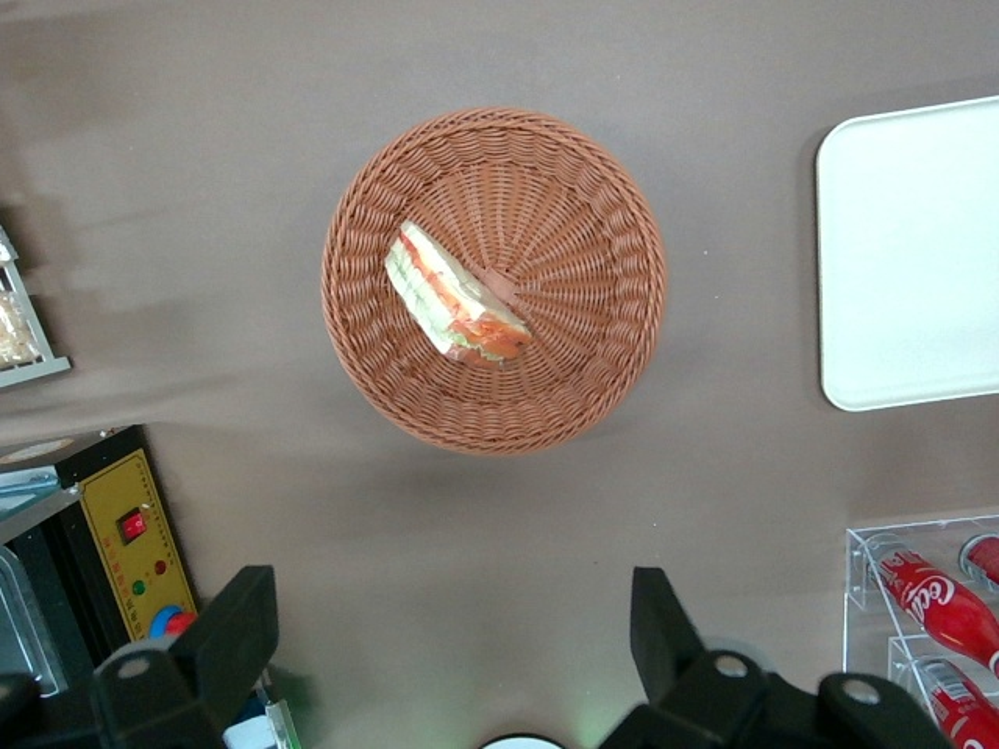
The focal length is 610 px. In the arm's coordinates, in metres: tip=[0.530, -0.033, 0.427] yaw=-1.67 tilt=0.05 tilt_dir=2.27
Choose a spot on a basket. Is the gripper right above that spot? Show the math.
Basket: at (511, 188)
Going straight down, the gripper lands at: (502, 359)
Offset right in the picture: about 0.007 m
Offset up in the picture: about 0.144 m
Picture right, in the arm's axes = (cos(yaw), sin(yaw)) = (cos(-1.67), sin(-1.67)) = (-0.099, -0.995)
Picture up, in the arm's axes = (-sin(yaw), cos(yaw)) = (0.995, -0.099)
Move = offset right * picture right + offset up * picture up = 0.007 * (-0.099, -0.995) + 0.144 * (0.995, -0.099) = (0.143, -0.021) m
Target = tip + move = (0.530, -0.033) + (0.143, -0.021) = (0.673, -0.054) m
Length of the move = sqrt(0.143^2 + (-0.021)^2) = 0.145 m
Lined up (within 0.02 m)? 0.145 >= 0.02, so no
